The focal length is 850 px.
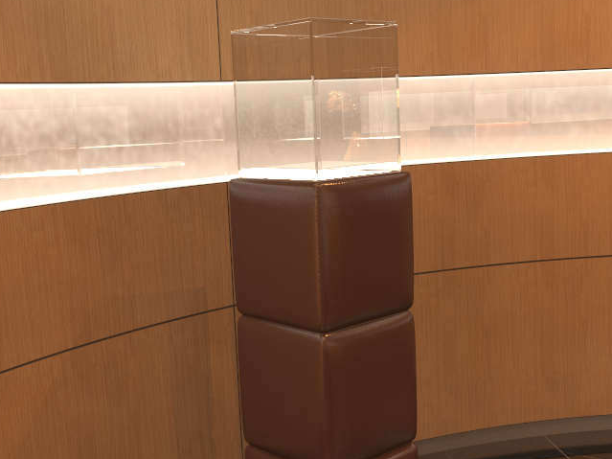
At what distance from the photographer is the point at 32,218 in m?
2.79

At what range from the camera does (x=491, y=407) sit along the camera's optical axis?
427cm

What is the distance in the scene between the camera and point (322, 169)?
106 inches

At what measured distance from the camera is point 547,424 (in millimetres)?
4425

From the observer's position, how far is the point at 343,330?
2783mm

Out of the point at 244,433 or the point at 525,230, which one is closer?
the point at 244,433

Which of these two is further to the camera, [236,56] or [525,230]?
[525,230]

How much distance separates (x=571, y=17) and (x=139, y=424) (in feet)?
8.97

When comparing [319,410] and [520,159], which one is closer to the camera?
[319,410]

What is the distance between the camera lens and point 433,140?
4001mm

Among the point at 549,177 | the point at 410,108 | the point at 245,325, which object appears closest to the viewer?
the point at 245,325

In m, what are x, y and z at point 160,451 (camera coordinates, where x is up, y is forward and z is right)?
(-0.87, 3.31, -0.57)

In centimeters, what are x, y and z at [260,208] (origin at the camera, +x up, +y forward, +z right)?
(7, 283, -15)

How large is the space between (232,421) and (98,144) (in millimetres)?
1316

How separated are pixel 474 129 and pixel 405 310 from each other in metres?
1.39

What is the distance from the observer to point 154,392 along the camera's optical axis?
10.7ft

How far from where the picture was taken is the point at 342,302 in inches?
108

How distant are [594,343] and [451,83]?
1.52 metres

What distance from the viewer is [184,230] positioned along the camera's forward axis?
3.32 m

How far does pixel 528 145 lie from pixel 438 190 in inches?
20.3

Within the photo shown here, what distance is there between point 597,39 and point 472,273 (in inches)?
49.8

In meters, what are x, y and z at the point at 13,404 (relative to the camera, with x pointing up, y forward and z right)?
(-0.58, 2.75, -0.96)

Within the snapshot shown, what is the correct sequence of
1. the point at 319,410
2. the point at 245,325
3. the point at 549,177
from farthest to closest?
the point at 549,177 > the point at 245,325 > the point at 319,410
